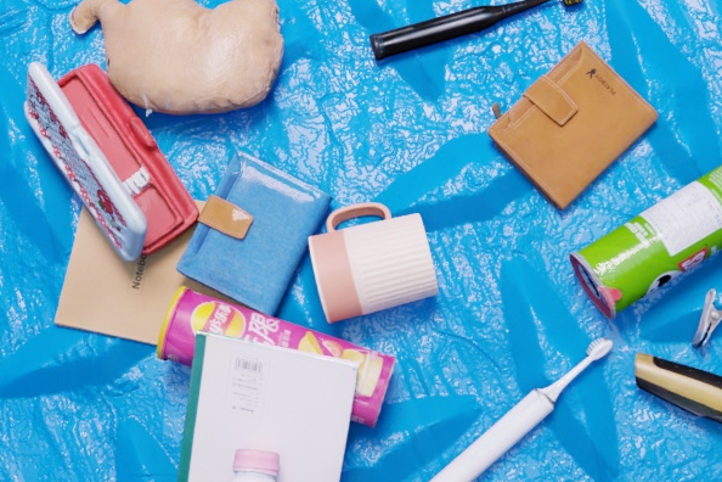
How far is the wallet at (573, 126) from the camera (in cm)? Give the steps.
Edges: (521, 170), (620, 76)
Real span ~ 13.1 cm
Span in pixels = sqrt((620 - 521)**2 + (170 - 76)**2) = 137 px
Focal length ~ 1120 px
Depth = focal length * real span / span in pixels = 1120 * 13.1 / 137 = 107.1 cm
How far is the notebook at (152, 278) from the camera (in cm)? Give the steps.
Edges: (67, 265), (222, 296)
Real span ~ 15.3 cm
Span in pixels = sqrt((222 - 67)**2 + (296 - 265)**2) = 158 px
Depth = focal length * real span / span in pixels = 1120 * 15.3 / 158 = 108.5 cm
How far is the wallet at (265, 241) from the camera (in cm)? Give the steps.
Edges: (285, 172), (224, 295)
Real span ~ 13.1 cm
Span in pixels = sqrt((285 - 224)**2 + (295 - 172)**2) = 137 px
Depth = focal length * real span / span in pixels = 1120 * 13.1 / 137 = 107.1 cm
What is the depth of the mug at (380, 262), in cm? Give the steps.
Edges: (313, 269), (428, 241)
Real span ~ 11.1 cm
Span in pixels = sqrt((428 - 313)**2 + (269 - 241)**2) = 118 px
Depth = focal length * real span / span in pixels = 1120 * 11.1 / 118 = 105.4 cm
